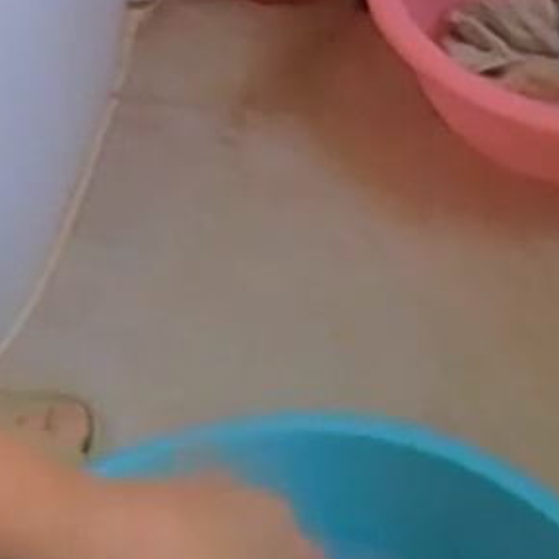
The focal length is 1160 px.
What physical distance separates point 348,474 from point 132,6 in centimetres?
59.7

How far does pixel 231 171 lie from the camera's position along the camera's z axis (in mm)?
998

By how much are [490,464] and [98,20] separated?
0.494 metres

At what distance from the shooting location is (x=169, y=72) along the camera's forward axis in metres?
1.048

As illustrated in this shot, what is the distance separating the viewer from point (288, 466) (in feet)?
2.060

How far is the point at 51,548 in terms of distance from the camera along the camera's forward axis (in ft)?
1.091

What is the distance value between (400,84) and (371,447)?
1.602 feet

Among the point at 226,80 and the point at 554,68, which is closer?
the point at 554,68

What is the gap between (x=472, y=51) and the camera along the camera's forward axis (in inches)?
38.79

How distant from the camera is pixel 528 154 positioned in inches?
33.42

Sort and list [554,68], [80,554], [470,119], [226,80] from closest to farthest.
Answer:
[80,554], [470,119], [554,68], [226,80]

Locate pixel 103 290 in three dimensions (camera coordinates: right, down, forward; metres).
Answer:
(-0.136, 0.008, 0.912)

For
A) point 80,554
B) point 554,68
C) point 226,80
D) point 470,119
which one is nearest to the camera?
point 80,554

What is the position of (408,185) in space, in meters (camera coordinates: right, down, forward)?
(0.108, -0.079, 0.963)

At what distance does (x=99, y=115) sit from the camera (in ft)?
3.180

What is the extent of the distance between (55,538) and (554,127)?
57.7 centimetres

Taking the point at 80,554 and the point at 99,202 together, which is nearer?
the point at 80,554

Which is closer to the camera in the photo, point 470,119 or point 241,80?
point 470,119

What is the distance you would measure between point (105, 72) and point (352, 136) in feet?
0.706

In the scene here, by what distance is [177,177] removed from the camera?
3.263ft

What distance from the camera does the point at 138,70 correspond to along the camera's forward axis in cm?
104.7

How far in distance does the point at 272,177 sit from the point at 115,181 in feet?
0.434

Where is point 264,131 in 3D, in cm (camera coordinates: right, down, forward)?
(-1.3, -13.1, 102.1)
